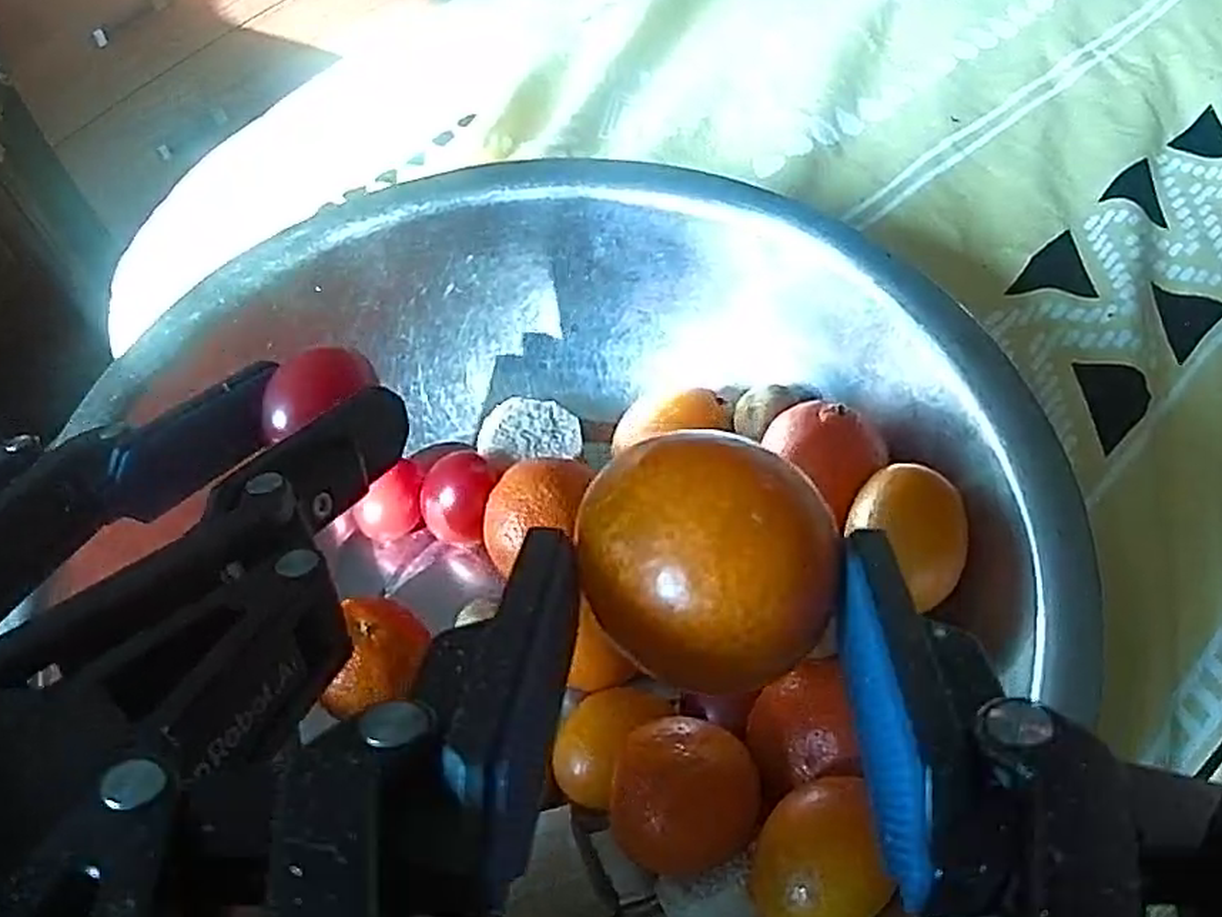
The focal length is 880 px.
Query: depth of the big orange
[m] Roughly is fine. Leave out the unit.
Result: 0.11
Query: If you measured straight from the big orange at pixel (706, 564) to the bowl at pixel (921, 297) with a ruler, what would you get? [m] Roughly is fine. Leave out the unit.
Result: 0.16
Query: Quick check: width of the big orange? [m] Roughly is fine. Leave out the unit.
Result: 0.03
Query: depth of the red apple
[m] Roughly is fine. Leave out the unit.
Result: 0.18
